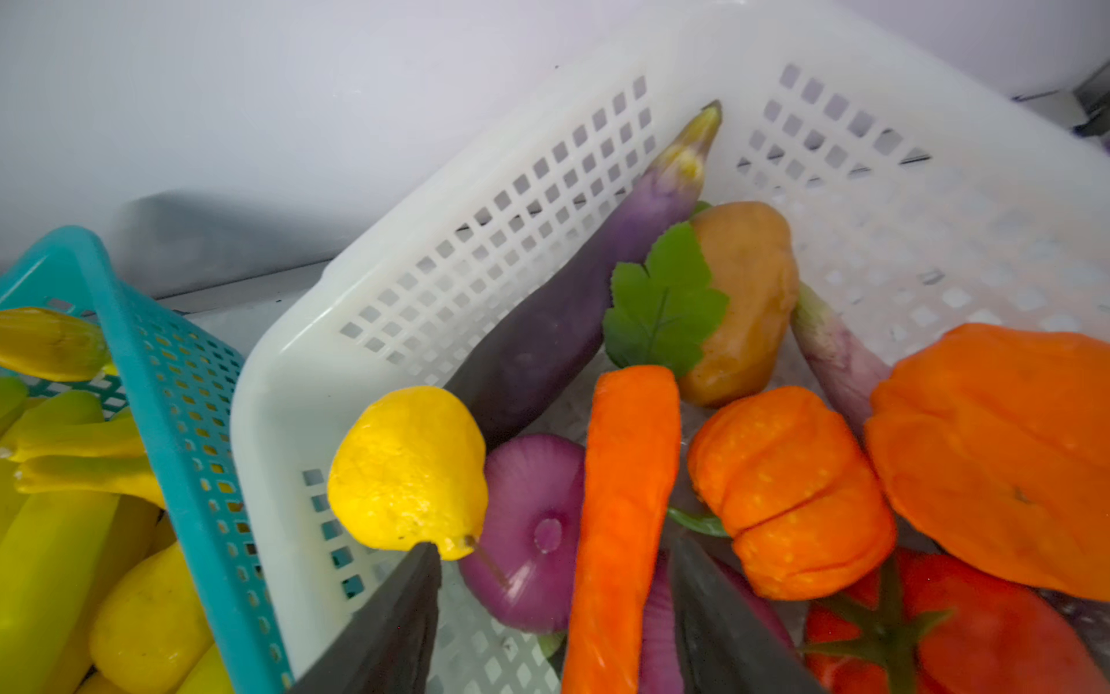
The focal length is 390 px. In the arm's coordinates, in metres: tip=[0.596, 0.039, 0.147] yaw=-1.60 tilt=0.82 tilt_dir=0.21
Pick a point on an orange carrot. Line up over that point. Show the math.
Orange carrot: at (625, 480)
Spot straight below the gripper: (580, 530)
Gap right in the image ≈ 0.017 m
Gap up in the image ≈ 0.015 m
Image right, in the arm's axes = (cos(yaw), sin(yaw)) = (cos(-1.60), sin(-1.60)) = (-0.029, -1.000)
Image up, in the arm's axes = (-sin(yaw), cos(yaw)) = (1.000, -0.029)
Move = gap right × image right + gap up × image up = 0.017 × (-0.029, -1.000) + 0.015 × (1.000, -0.029) = (0.015, -0.017) m
New position = tip + move = (0.596, 0.039) + (0.015, -0.017) = (0.611, 0.022) m
Distance to move = √(0.015² + (-0.017)²) = 0.023 m
Already lined up (within 0.02 m)? 0.023 ≥ 0.02, so no
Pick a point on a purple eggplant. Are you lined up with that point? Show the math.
Purple eggplant: at (577, 288)
Spot straight below the gripper: (580, 530)
Gap right in the image ≈ 0.000 m
Gap up in the image ≈ 0.095 m
Image right, in the arm's axes = (cos(yaw), sin(yaw)) = (cos(-1.60), sin(-1.60)) = (-0.029, -1.000)
Image up, in the arm's axes = (-sin(yaw), cos(yaw)) = (1.000, -0.029)
Move = gap right × image right + gap up × image up = 0.000 × (-0.029, -1.000) + 0.095 × (1.000, -0.029) = (0.095, -0.003) m
New position = tip + move = (0.596, 0.039) + (0.095, -0.003) = (0.691, 0.036) m
Distance to move = √(0.095² + (-0.003)²) = 0.095 m
Lined up (within 0.02 m)? 0.095 ≥ 0.02, so no
